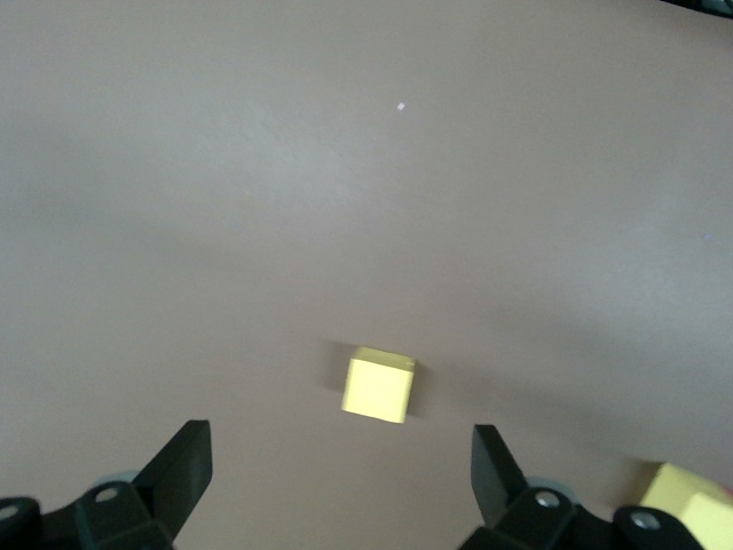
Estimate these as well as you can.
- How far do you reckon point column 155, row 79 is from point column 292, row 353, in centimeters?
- The distance is about 36.9 cm.
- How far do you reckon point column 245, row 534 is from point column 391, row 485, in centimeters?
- The distance is about 20.7 cm.
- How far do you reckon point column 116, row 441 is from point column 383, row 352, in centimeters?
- The distance is about 38.3 cm.
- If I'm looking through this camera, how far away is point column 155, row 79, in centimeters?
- About 52.9 cm from the camera.
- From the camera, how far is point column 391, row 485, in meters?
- That's 0.545 m.
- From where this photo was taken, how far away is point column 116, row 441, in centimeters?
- 58.6 cm, roughly.
